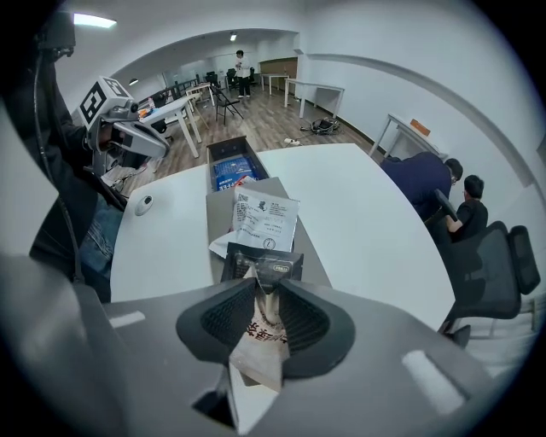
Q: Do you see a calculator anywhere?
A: no
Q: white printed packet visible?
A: yes
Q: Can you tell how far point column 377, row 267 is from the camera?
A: 0.188 meters
